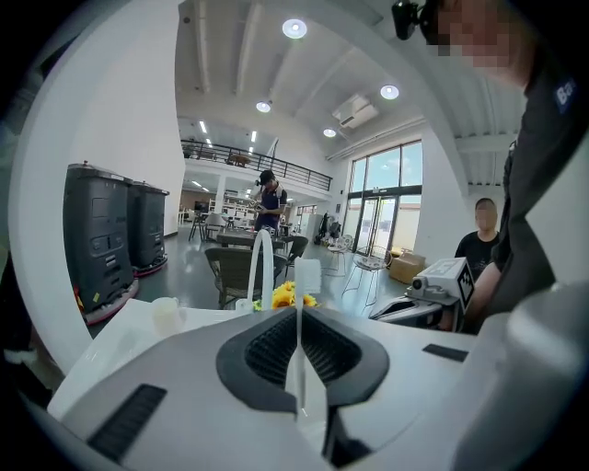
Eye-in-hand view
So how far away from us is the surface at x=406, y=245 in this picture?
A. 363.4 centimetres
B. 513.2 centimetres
A.

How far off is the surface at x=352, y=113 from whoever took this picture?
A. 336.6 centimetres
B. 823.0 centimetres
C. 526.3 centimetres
A.

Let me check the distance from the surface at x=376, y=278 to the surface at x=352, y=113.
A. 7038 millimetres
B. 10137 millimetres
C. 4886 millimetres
C.

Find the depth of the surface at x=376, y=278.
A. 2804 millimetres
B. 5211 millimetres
A.

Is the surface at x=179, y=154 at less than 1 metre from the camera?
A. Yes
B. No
B.

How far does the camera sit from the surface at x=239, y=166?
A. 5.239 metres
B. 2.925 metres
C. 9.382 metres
A.

